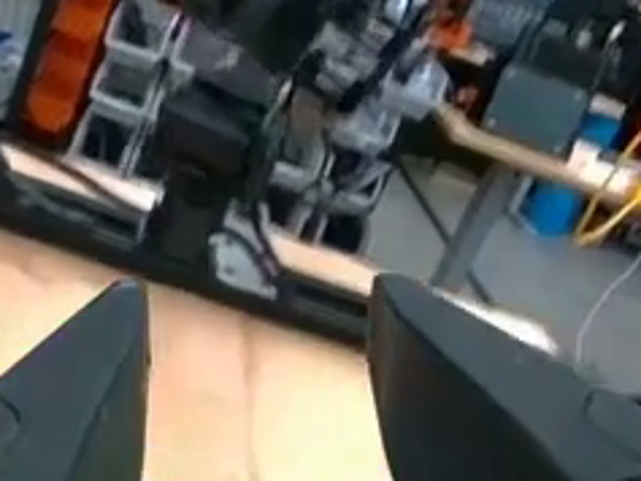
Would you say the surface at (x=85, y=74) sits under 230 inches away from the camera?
Yes.

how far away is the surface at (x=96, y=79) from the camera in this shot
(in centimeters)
231.9 centimeters.

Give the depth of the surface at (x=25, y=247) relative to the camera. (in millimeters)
611 millimeters.

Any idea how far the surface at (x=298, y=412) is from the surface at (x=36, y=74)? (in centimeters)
215.2 centimeters.

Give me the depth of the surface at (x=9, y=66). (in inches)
109.1 inches.

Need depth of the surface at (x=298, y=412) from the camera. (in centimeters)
57.6 centimeters.

